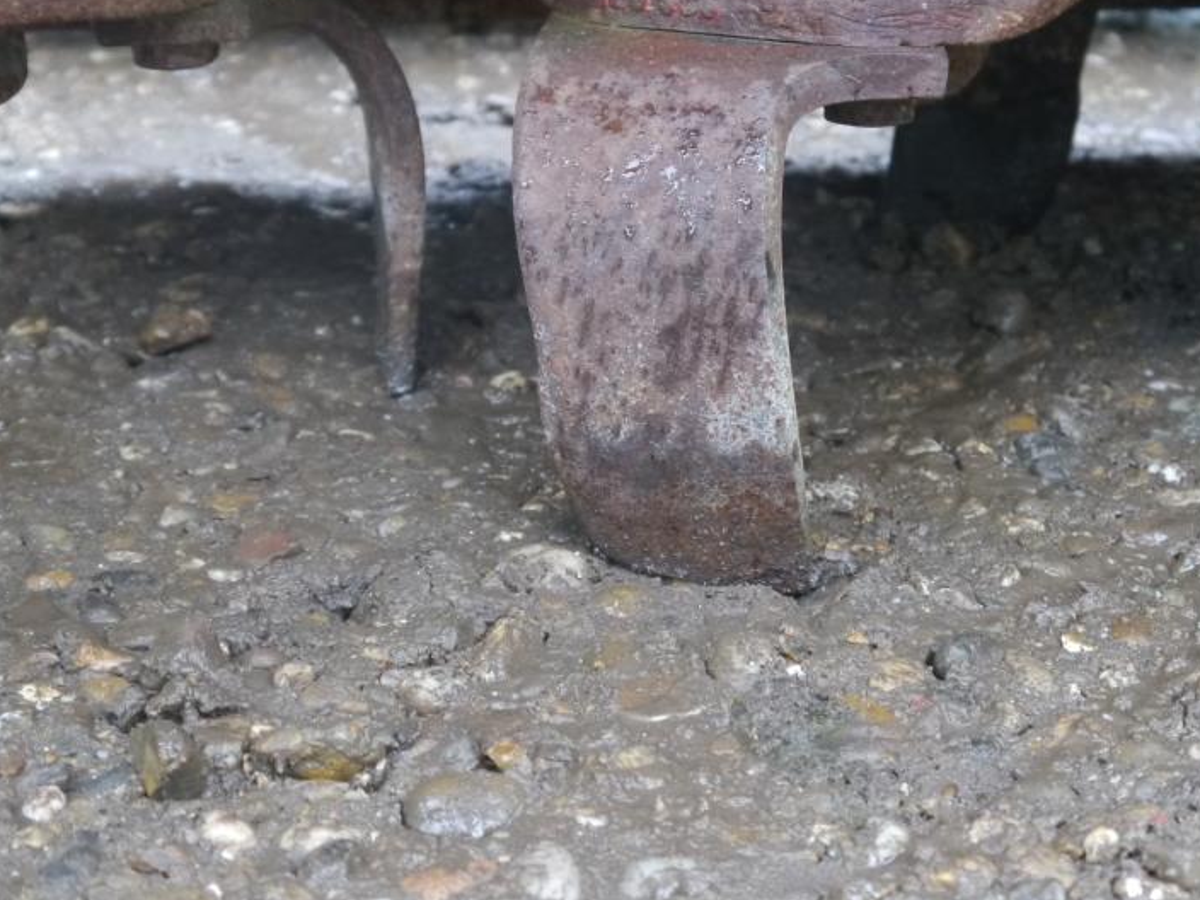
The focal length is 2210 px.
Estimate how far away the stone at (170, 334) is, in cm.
76.6
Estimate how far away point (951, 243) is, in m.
0.76
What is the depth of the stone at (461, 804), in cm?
42.9
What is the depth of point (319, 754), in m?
0.44
